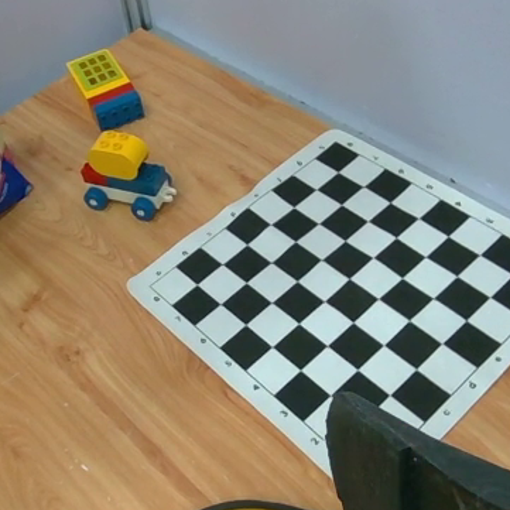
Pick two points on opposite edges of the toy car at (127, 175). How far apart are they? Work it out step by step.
Real size ≈ 10.2 cm
Edge pixels: (84, 165), (170, 185)
Apparent size = sqrt((170 - 84)^2 + (185 - 165)^2) = 88 px
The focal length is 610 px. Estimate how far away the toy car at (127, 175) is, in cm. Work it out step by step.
Depth = focal length * real size / apparent size = 610 * 10.2 / 88 = 70.7 cm
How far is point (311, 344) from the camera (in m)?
0.58
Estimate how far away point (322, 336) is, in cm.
58.7
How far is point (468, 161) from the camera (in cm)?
65.1
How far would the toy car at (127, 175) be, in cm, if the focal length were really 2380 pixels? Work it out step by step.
Depth = focal length * real size / apparent size = 2380 * 10.2 / 88 = 275.9 cm
